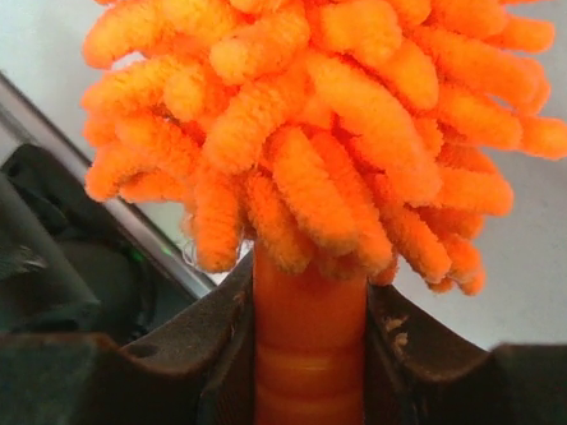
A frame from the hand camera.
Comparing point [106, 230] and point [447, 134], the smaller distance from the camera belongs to point [447, 134].
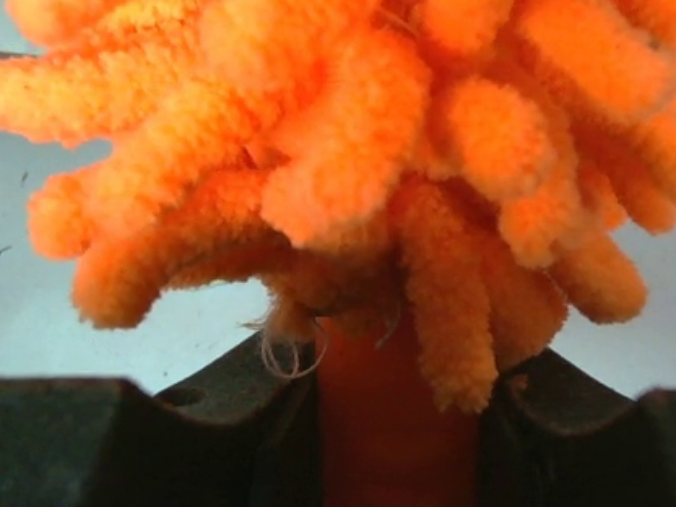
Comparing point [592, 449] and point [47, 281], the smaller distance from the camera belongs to point [592, 449].
